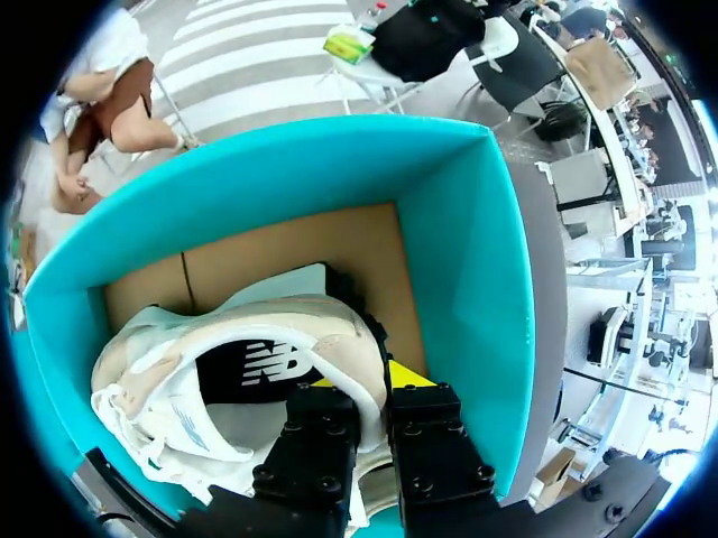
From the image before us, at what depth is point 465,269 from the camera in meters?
0.14

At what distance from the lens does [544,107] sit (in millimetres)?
1172

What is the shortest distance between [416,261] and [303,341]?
145 millimetres

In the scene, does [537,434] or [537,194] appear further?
[537,434]

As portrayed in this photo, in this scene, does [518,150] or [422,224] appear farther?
[518,150]

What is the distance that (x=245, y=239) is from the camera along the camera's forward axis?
0.600ft

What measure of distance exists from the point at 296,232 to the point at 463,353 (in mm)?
170

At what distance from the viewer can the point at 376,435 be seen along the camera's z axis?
0.265 feet

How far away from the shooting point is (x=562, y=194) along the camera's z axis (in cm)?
137.0

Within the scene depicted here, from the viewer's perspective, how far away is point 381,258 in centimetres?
21.9

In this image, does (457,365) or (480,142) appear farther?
(457,365)

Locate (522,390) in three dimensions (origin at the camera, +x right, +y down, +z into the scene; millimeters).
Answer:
(88, 69, 109)

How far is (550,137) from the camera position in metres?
1.31

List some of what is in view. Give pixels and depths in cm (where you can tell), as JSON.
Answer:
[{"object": "dark insole", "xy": [252, 369]}, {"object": "thin heel collar", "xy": [357, 371], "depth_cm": 8.3}, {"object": "teal shoebox", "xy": [460, 257], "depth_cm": 14.5}]

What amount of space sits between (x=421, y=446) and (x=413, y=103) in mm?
1458

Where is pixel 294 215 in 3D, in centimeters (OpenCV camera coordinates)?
(-6.7, -5.0, 18.4)

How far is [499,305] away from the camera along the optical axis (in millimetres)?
119

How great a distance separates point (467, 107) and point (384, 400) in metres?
1.71
